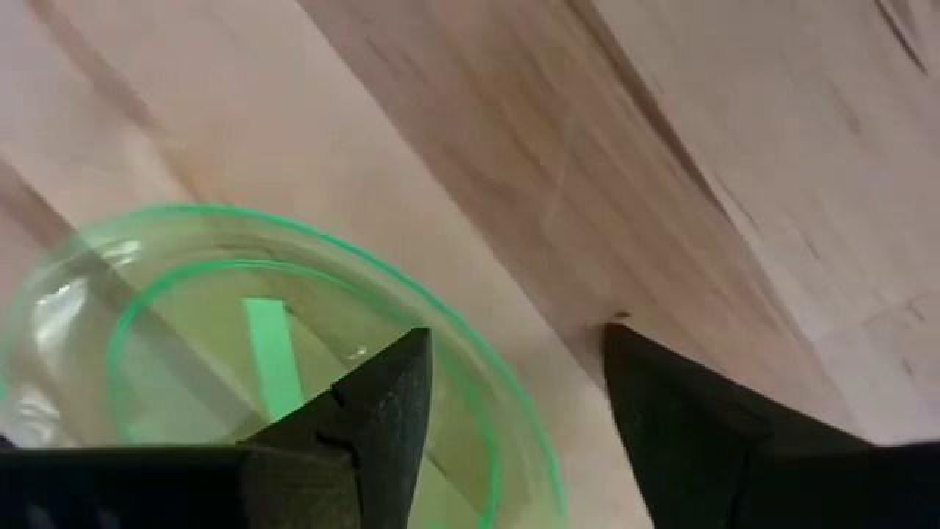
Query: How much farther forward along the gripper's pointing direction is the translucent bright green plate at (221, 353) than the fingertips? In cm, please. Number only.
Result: 1.6
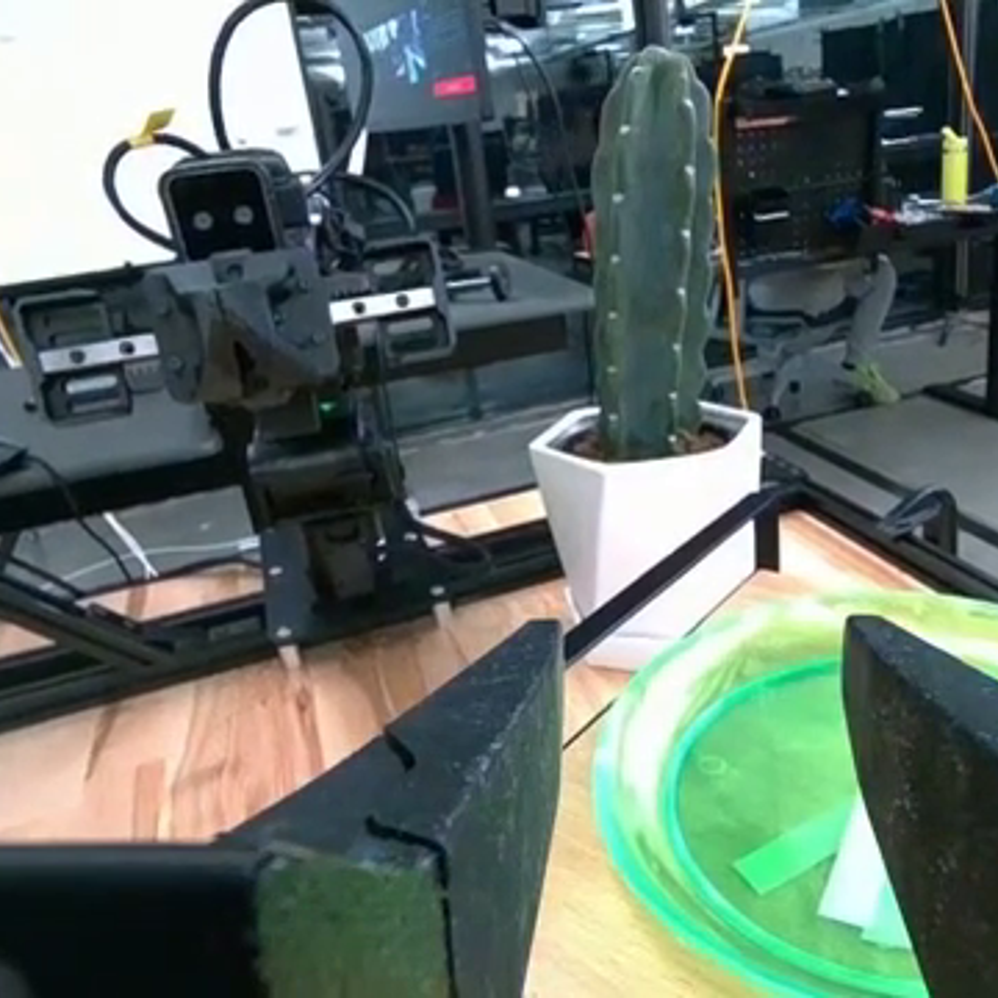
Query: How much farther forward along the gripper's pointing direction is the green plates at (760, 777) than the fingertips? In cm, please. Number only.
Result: 11.0
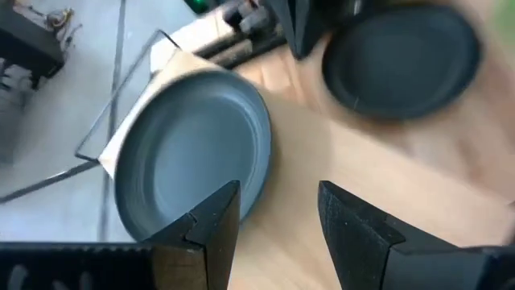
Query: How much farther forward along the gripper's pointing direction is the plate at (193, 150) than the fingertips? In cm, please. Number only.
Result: 15.9
